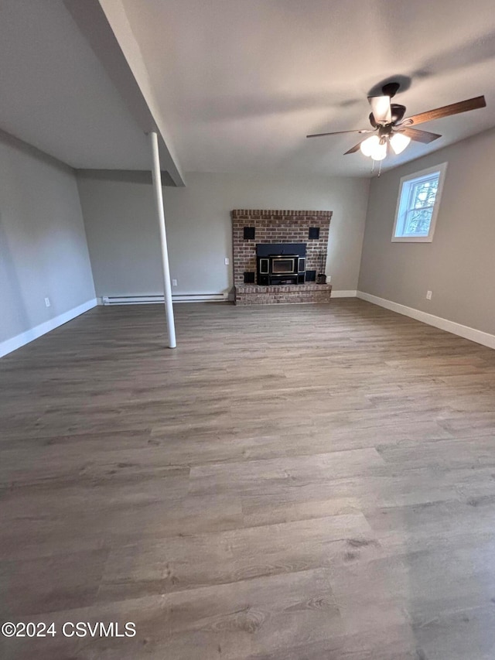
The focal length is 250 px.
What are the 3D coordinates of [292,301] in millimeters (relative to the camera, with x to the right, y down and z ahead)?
(954, -603, 5320)

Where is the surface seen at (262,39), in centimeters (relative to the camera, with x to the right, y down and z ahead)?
(10, -200, 174)

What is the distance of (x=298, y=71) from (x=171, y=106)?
1.27 meters

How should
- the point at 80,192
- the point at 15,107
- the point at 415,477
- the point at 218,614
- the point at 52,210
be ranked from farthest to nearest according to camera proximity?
the point at 80,192, the point at 52,210, the point at 15,107, the point at 415,477, the point at 218,614

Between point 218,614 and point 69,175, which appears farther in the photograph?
point 69,175

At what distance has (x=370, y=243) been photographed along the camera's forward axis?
5.37m

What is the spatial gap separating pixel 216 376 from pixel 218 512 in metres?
1.32

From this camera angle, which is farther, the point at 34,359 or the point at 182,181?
the point at 182,181

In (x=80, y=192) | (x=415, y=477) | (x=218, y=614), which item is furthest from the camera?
(x=80, y=192)

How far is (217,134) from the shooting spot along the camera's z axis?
3.18 m

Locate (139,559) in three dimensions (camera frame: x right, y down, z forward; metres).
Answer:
(-0.43, 0.92, 1.02)

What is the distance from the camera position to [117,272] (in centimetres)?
518

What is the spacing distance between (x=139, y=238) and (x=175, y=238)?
72 cm

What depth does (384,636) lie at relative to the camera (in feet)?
2.65

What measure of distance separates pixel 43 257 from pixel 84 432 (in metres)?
3.25

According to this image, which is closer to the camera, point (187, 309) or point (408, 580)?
point (408, 580)

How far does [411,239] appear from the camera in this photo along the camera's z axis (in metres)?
4.25

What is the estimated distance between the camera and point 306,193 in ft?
17.3

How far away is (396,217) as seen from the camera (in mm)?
4570

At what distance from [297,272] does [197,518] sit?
16.3ft

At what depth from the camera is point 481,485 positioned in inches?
52.6

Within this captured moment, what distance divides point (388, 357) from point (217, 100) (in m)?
3.15

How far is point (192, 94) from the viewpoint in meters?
2.32
